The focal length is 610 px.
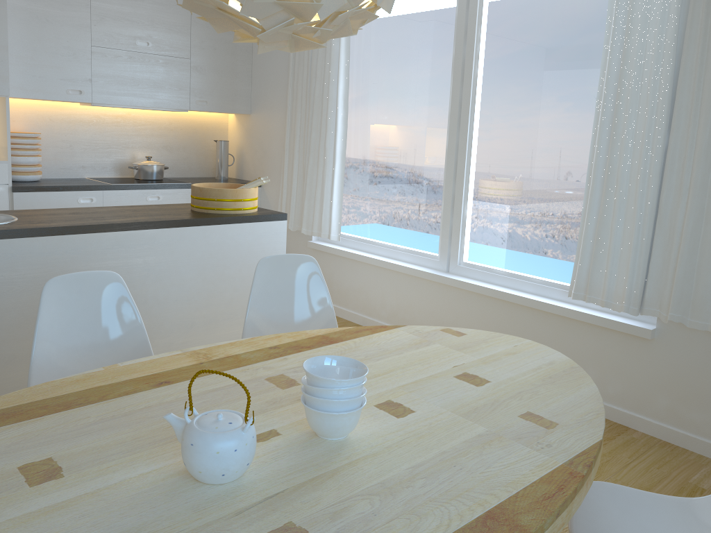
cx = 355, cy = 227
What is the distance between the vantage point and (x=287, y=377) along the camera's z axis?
173 cm

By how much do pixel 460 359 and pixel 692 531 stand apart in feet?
2.42

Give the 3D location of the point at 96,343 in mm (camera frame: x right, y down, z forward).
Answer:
(-891, 398, 2116)

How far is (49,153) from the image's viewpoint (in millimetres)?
4829

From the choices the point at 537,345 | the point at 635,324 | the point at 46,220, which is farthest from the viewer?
the point at 635,324

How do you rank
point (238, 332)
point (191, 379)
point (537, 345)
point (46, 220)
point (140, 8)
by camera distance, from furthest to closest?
point (140, 8)
point (238, 332)
point (46, 220)
point (537, 345)
point (191, 379)

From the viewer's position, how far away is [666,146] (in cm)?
291

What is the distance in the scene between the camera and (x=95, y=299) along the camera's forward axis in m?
2.13

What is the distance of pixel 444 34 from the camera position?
4.00 meters

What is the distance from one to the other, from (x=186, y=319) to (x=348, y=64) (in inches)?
91.1

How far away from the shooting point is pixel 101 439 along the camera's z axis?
1337mm

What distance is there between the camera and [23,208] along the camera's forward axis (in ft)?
13.9

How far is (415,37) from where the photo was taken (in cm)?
418

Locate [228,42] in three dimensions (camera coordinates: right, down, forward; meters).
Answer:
(-1.10, -1.60, 5.30)

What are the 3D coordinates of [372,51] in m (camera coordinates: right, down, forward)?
(0.12, -1.29, 4.50)

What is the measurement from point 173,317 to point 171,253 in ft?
1.09

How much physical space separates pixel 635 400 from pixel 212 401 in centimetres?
243

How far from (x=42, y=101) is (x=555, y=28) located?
149 inches

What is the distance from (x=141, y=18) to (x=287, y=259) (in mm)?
3127

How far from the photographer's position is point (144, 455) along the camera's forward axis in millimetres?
1282

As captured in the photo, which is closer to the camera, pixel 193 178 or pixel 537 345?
pixel 537 345

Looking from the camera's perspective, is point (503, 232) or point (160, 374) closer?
point (160, 374)
